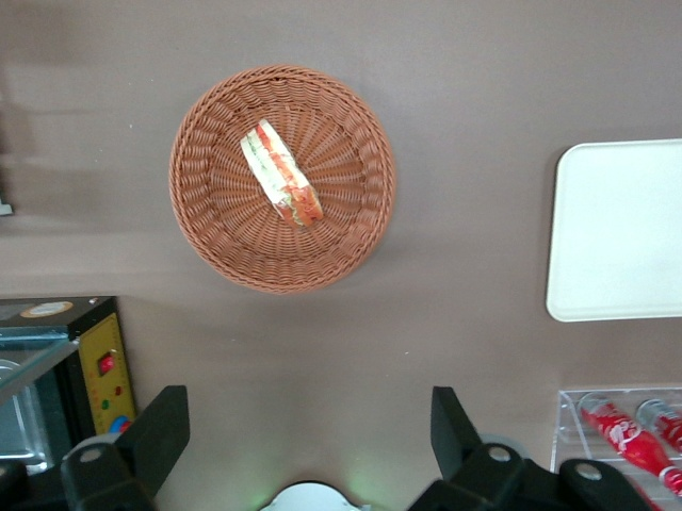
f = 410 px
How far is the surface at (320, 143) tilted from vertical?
86 deg

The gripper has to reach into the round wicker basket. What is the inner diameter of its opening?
0.276 metres

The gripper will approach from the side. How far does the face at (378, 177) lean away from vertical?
33 deg

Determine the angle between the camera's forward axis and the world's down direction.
13 deg

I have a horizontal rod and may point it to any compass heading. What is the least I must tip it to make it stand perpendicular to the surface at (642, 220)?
90 deg

